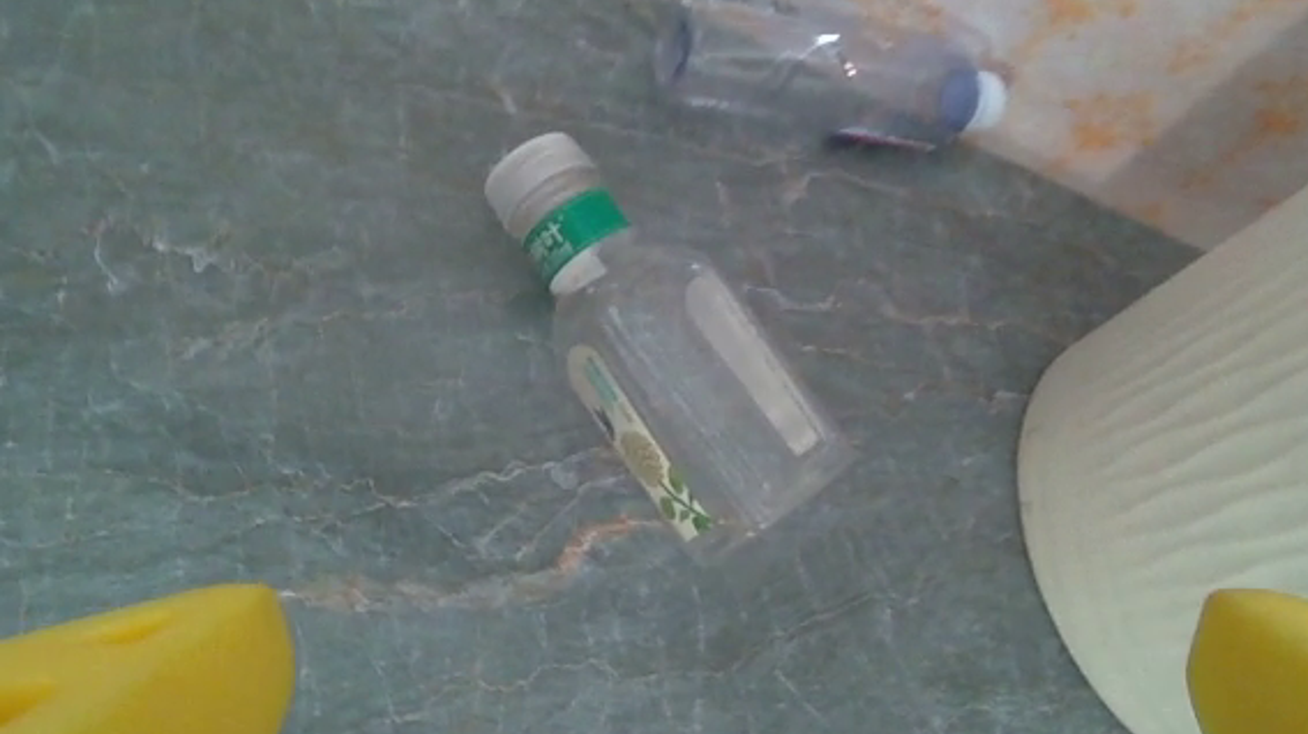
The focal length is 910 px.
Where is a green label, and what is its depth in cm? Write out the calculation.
Location: (591, 218)
Opposite edges: (532, 259), (613, 202)
Size in the image = √((613 − 532)² + (259 − 202)²) = 99 px
Physical size ≈ 3.5 cm
Depth = focal length × physical size ÷ size in the image = 910 × 3.5 ÷ 99 = 32.2 cm
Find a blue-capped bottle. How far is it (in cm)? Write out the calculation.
Location: (838, 75)
Opposite edges: (821, 132), (841, 11)
Size in the image = √((841 − 821)² + (132 − 11)²) = 123 px
Physical size ≈ 5.6 cm
Depth = focal length × physical size ÷ size in the image = 910 × 5.6 ÷ 123 = 41.4 cm
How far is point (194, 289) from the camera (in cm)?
30.3
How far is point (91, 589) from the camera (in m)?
0.255
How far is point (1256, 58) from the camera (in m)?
0.456
